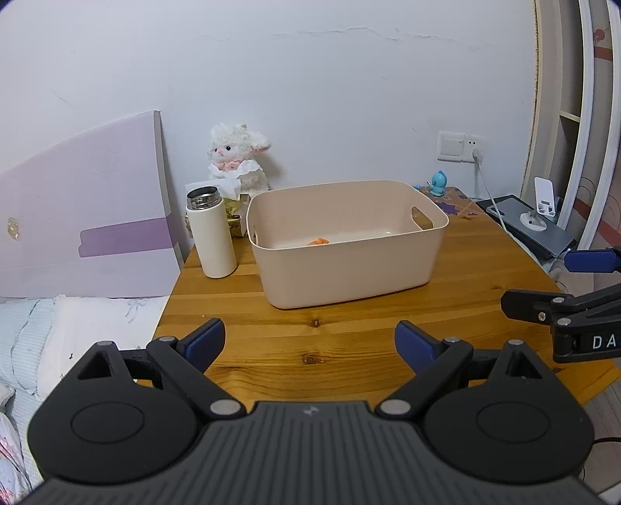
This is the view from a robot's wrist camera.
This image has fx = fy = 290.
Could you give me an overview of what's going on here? Two dark robotic arms with blue-tipped ends reach in from the bottom of the view toward a wooden table against a pale wall. On the table are an open plastic bin, a bottle, a fluffy stuffed toy and a few smaller things. Part of a bed is visible on the left, and another piece of dark equipment juts in from the right.
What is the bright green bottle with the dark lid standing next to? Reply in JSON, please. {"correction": "The bottle with the dark lid is white, not bright green", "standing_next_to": "a large open plastic bin"}
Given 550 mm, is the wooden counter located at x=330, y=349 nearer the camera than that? yes
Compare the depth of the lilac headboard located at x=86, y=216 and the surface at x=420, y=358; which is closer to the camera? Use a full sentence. Between the lilac headboard located at x=86, y=216 and the surface at x=420, y=358, the lens is nearest to the surface at x=420, y=358.
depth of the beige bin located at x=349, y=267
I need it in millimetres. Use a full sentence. From where the picture was taken, the beige bin located at x=349, y=267 is about 388 mm away.
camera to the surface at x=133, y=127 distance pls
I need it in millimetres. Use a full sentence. The surface at x=133, y=127 lies at roughly 616 mm from the camera.
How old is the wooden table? I can't tell the table's age from a photo.
